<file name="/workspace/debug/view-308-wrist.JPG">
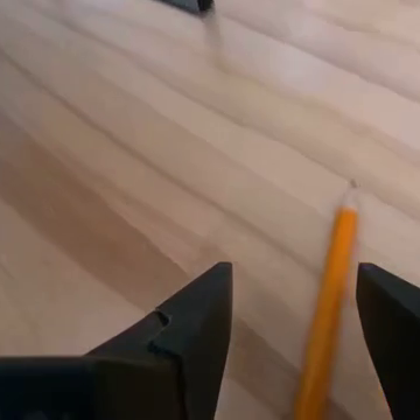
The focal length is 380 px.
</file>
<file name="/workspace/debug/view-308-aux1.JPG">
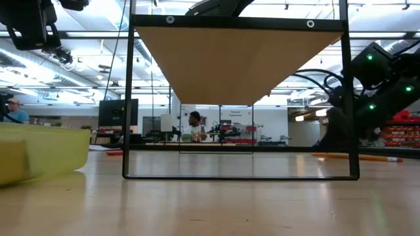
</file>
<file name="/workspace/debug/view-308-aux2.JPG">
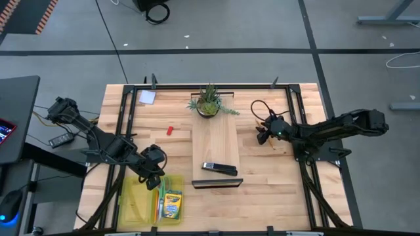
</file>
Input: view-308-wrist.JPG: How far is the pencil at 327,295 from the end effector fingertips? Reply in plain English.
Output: The gap from the gripper tips to the pencil at 327,295 is around 0.7 inches.
